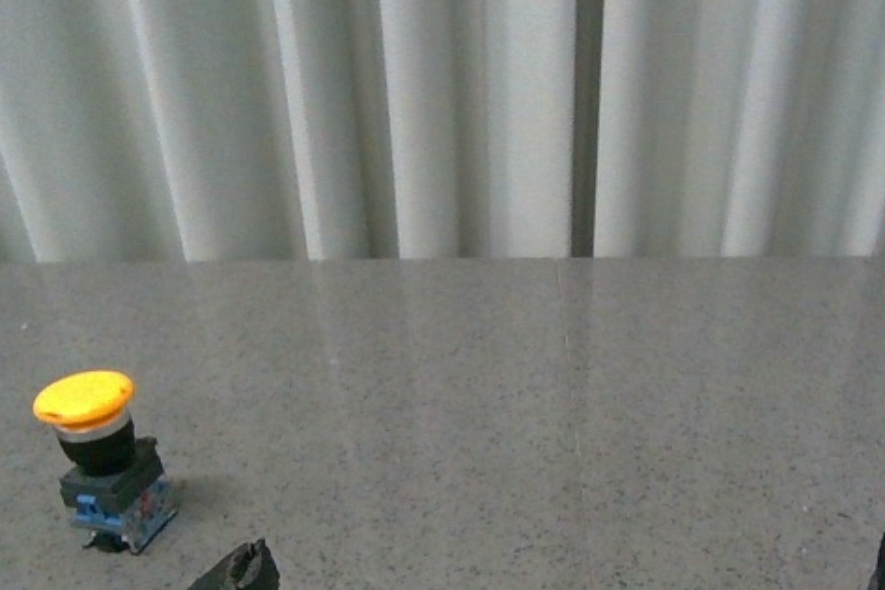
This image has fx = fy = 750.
(1) How far from the tips of my gripper is the yellow cap at (x=79, y=402) (centimetres)?
Solution: Around 27.7 cm.
